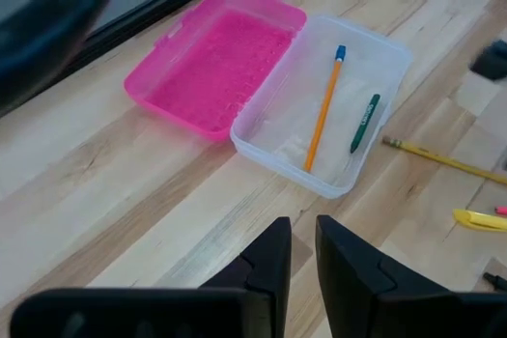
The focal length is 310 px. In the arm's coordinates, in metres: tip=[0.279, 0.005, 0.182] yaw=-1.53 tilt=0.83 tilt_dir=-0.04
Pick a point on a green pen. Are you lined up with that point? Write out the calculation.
Green pen: at (372, 106)
Where the gripper would land if it went straight down: (269, 296)
Gap right in the picture ~ 0.118 m
Gap up in the picture ~ 0.208 m
Picture right, in the arm's axes = (cos(yaw), sin(yaw)) = (cos(-1.53), sin(-1.53)) = (0.041, -0.999)
Picture up, in the arm's axes = (-sin(yaw), cos(yaw)) = (0.999, 0.041)
Move = gap right * picture right + gap up * picture up = 0.118 * (0.041, -0.999) + 0.208 * (0.999, 0.041) = (0.213, -0.109) m
Goal = tip + move = (0.279, 0.005) + (0.213, -0.109) = (0.492, -0.104) m
Length of the move = sqrt(0.213**2 + (-0.109)**2) = 0.239 m
Lined up (within 0.02 m)? 0.239 >= 0.02, so no
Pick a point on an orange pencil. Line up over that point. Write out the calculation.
Orange pencil: at (342, 47)
Where the gripper would land if it went straight down: (269, 296)
Gap right in the picture ~ 0.089 m
Gap up in the picture ~ 0.299 m
Picture right, in the arm's axes = (cos(yaw), sin(yaw)) = (cos(-1.53), sin(-1.53)) = (0.041, -0.999)
Picture up, in the arm's axes = (-sin(yaw), cos(yaw)) = (0.999, 0.041)
Move = gap right * picture right + gap up * picture up = 0.089 * (0.041, -0.999) + 0.299 * (0.999, 0.041) = (0.302, -0.077) m
Goal = tip + move = (0.279, 0.005) + (0.302, -0.077) = (0.581, -0.072) m
Length of the move = sqrt(0.302**2 + (-0.077)**2) = 0.312 m
Lined up already (within 0.02 m)? 0.312 >= 0.02, so no
